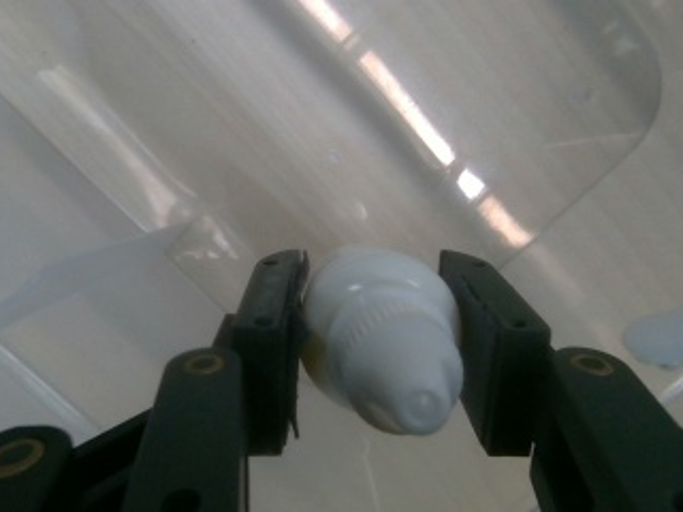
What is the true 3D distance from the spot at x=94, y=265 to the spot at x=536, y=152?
168 mm

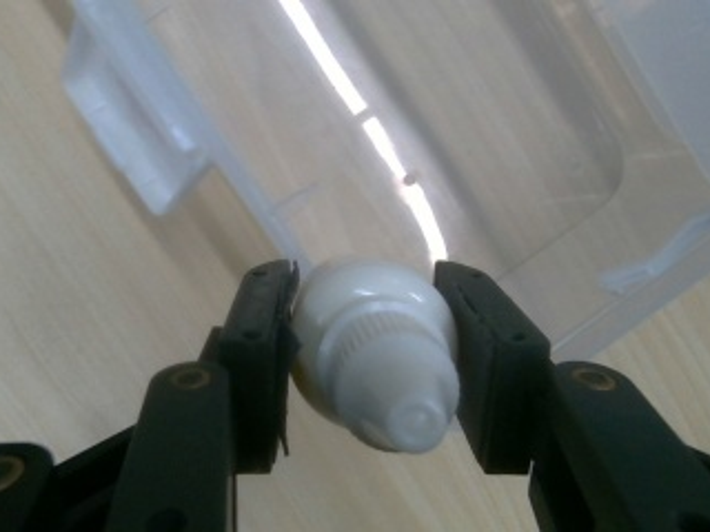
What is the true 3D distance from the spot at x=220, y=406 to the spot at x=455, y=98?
236 mm

